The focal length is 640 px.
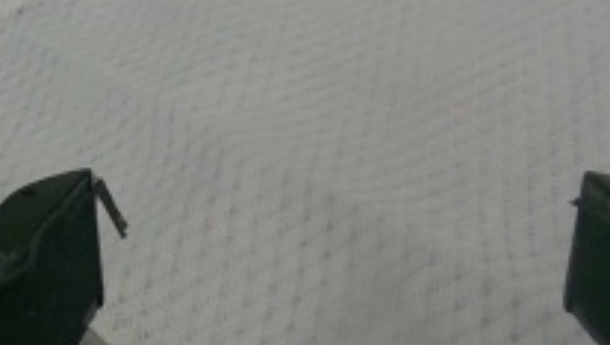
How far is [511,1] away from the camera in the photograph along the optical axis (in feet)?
0.722

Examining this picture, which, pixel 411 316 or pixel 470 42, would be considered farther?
pixel 470 42

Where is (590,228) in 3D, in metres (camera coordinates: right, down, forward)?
(0.039, 0.008, 0.089)

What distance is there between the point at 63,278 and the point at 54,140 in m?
0.135

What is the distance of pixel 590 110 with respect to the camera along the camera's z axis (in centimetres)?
19.2

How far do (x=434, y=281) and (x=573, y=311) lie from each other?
7.0cm

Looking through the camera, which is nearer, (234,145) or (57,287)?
(57,287)

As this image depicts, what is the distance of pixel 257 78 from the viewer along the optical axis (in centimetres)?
21.2

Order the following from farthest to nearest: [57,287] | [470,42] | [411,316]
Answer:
[470,42]
[411,316]
[57,287]

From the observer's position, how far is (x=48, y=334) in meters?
0.079

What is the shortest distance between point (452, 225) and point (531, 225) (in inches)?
0.81

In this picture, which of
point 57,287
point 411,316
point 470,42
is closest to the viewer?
point 57,287

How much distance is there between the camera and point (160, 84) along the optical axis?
21.4cm

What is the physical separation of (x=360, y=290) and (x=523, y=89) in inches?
3.27

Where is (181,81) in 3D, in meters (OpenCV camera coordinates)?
(-0.042, -0.031, 0.215)

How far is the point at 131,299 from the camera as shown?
0.172m

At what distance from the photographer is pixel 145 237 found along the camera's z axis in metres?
0.182

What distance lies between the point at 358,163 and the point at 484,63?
0.056 meters

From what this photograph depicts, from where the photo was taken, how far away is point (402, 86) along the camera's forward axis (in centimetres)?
20.5

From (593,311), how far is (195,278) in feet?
0.358

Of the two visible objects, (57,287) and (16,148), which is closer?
(57,287)

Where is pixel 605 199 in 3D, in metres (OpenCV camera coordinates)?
(0.041, 0.004, 0.089)

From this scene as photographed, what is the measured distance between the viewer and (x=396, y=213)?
178mm
